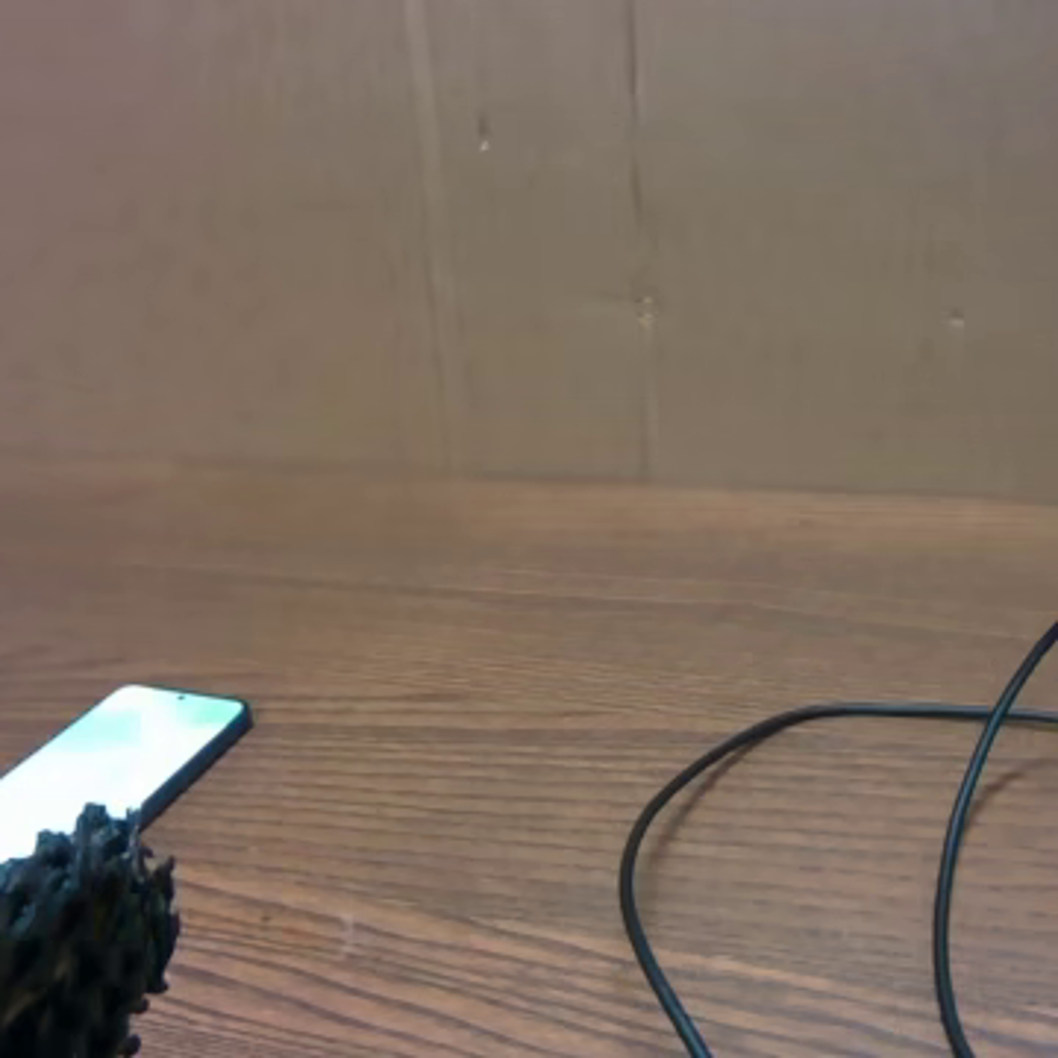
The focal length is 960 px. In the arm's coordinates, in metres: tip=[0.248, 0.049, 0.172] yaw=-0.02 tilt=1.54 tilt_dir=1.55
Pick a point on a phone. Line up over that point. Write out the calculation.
Phone: at (139, 747)
Spot straight below the gripper: below the picture
Gap right in the picture ≈ -0.227 m
Gap up in the picture ≈ 0.251 m
Picture right, in the arm's axes = (cos(yaw), sin(yaw)) = (cos(-0.02), sin(-0.02)) = (1.000, -0.020)
Picture up, in the arm's axes = (-sin(yaw), cos(yaw)) = (0.020, 1.000)
Move = gap right · picture right + gap up · picture up = -0.227 · (1.000, -0.020) + 0.251 · (0.020, 1.000) = (-0.222, 0.256) m
Goal = tip + move = (0.248, 0.049) + (-0.222, 0.256) = (0.026, 0.305) m
Length of the move = √((-0.222)² + 0.256²) = 0.339 m
Lined up before the move (within 0.02 m)? 0.339 ≥ 0.02, so no
